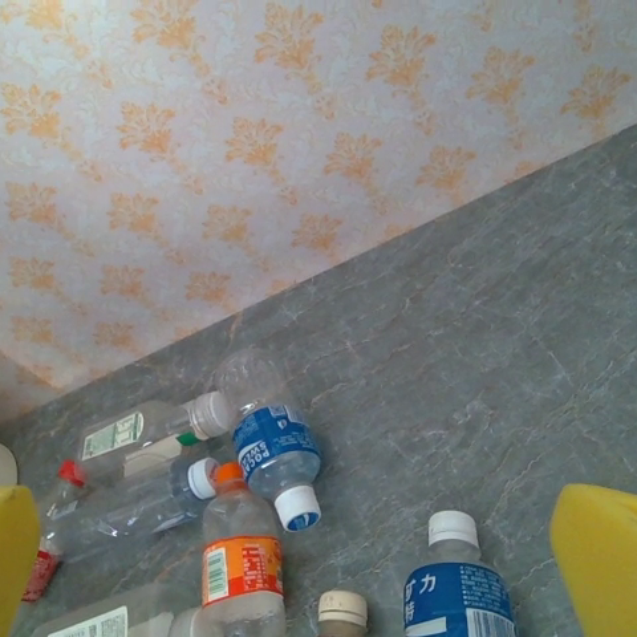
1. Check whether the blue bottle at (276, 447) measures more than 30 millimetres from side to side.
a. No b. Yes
b
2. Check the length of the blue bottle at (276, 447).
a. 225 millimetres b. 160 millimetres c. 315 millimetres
b
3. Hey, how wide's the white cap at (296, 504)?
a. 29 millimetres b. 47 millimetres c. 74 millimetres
a
